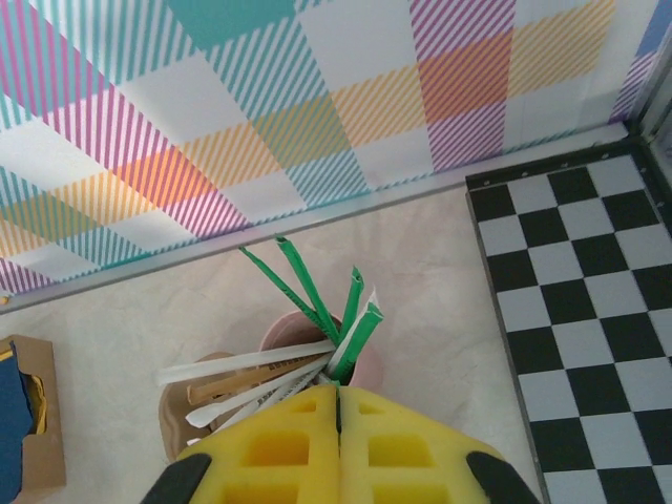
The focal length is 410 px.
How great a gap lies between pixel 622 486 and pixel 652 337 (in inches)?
4.94

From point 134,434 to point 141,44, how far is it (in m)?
0.44

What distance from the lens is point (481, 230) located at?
43.6cm

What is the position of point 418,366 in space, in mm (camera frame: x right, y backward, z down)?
(94, -442, 122)

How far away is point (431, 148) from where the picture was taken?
0.50m

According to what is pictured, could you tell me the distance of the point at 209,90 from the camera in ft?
1.26

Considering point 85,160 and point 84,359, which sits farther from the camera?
point 84,359

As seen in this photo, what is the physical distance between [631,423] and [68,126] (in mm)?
570

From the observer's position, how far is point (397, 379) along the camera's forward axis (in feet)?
1.45

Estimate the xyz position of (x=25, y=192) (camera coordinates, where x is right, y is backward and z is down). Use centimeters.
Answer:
(-35.3, -47.2, -7.0)

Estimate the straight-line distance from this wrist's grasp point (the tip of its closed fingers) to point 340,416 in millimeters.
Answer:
19

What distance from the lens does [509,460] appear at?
385 mm

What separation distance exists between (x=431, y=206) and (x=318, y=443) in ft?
1.54

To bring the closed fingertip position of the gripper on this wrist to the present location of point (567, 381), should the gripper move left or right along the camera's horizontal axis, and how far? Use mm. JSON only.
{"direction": "right", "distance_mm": 207}

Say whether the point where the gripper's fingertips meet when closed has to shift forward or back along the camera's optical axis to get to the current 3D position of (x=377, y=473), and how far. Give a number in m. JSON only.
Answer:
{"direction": "back", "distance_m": 0.035}

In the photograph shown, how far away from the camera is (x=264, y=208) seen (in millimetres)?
568

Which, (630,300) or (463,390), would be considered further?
(463,390)

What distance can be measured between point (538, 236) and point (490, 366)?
0.14 meters

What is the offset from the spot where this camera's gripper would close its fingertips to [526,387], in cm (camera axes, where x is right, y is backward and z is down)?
(17.4, -27.6, 8.6)

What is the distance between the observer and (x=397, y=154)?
0.50 m

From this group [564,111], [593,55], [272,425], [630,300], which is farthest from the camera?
[564,111]

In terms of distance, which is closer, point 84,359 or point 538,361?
point 538,361

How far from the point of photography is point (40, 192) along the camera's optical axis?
18.71 inches

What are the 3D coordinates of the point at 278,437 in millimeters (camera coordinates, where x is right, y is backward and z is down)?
(-9, -69, 31)

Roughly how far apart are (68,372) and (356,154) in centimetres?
49.8

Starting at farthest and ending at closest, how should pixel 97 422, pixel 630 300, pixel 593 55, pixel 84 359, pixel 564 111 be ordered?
pixel 84 359
pixel 97 422
pixel 564 111
pixel 593 55
pixel 630 300

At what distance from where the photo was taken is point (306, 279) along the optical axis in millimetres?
342
